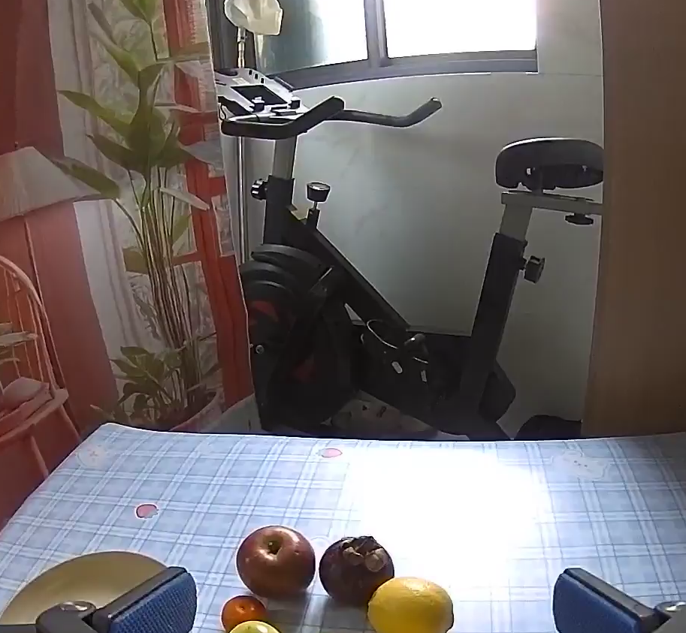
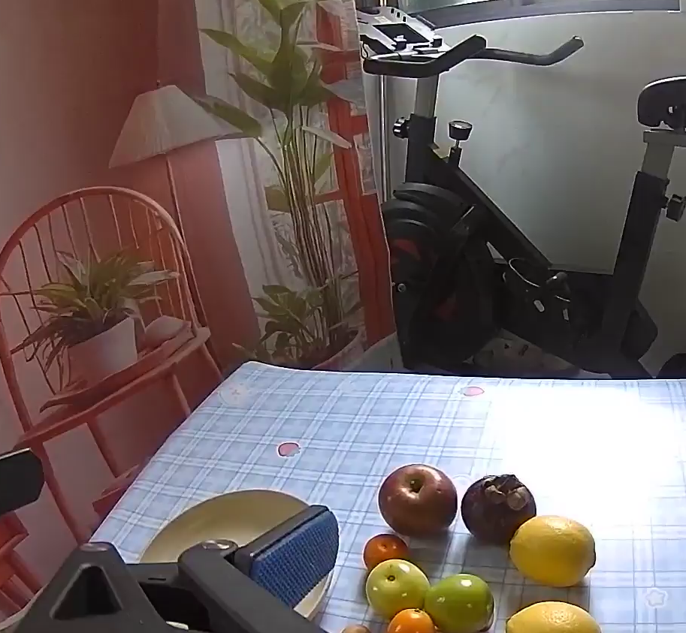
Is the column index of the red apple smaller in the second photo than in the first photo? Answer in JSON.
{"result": "no"}
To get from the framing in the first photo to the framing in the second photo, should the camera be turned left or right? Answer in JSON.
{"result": "left"}
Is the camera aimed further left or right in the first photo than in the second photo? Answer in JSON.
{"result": "right"}
